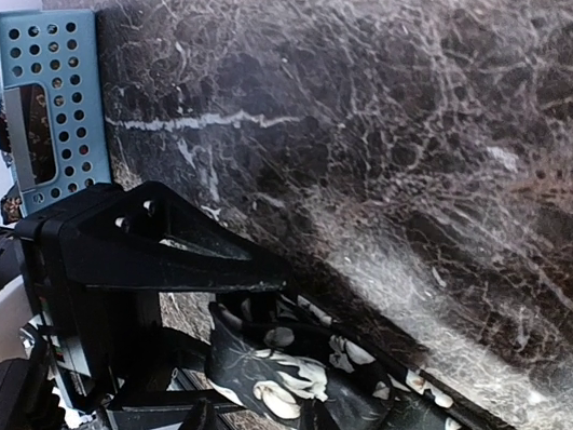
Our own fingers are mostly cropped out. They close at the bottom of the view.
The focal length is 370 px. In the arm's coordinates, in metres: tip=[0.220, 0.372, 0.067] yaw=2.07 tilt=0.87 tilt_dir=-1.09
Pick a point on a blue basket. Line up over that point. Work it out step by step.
Blue basket: pixel (44, 49)
Where the gripper would land: (356, 344)
Offset right in the image ~ -0.260 m
Offset up in the image ~ 0.117 m
Image right, in the arm's axes = (cos(yaw), sin(yaw)) = (cos(2.07), sin(2.07)) = (-0.479, 0.878)
Image up, in the arm's axes = (-sin(yaw), cos(yaw)) = (-0.878, -0.479)
Move = offset right * image right + offset up * image up = -0.260 * (-0.479, 0.878) + 0.117 * (-0.878, -0.479) = (0.022, -0.284) m
Target = tip + move = (0.220, 0.372) + (0.022, -0.284) = (0.242, 0.088) m
Length of the move = sqrt(0.022**2 + (-0.284)**2) = 0.285 m
Lined up already (within 0.02 m)? 0.285 >= 0.02, so no
